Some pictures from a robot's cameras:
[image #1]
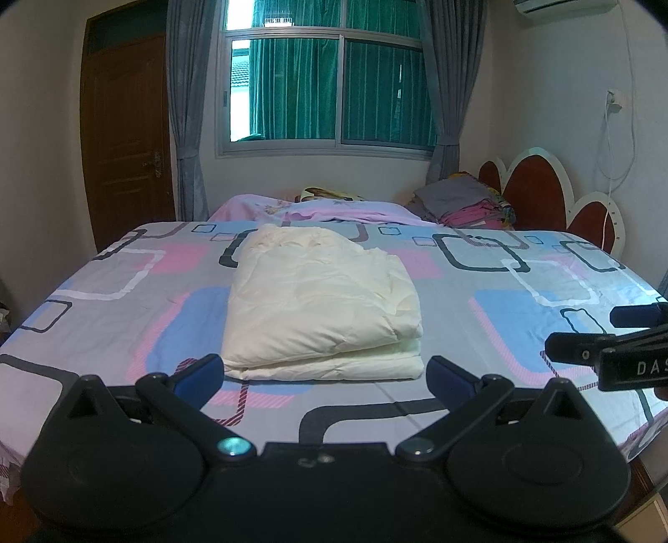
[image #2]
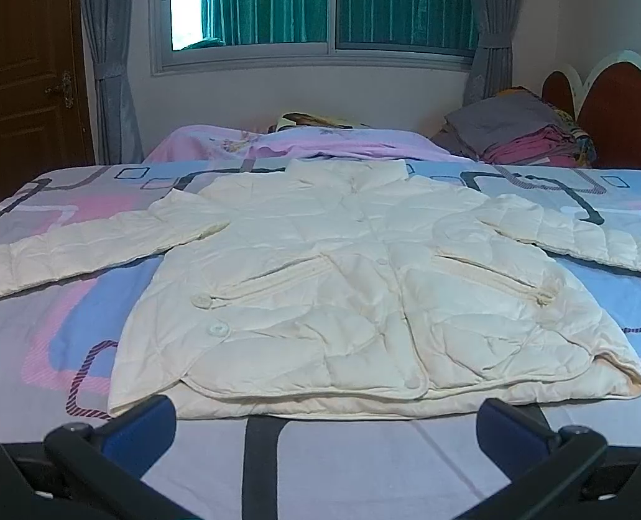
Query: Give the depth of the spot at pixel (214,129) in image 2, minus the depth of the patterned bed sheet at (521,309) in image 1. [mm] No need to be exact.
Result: 967 millimeters
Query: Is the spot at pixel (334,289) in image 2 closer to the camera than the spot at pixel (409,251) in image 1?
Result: Yes
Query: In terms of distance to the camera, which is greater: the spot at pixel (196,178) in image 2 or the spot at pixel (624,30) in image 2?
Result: The spot at pixel (624,30) in image 2
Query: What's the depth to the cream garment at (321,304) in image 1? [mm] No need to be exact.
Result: 398 millimeters
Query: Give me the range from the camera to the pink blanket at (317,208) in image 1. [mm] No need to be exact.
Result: 1109 millimeters
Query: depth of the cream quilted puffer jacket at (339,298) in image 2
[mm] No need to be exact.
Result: 458 millimeters
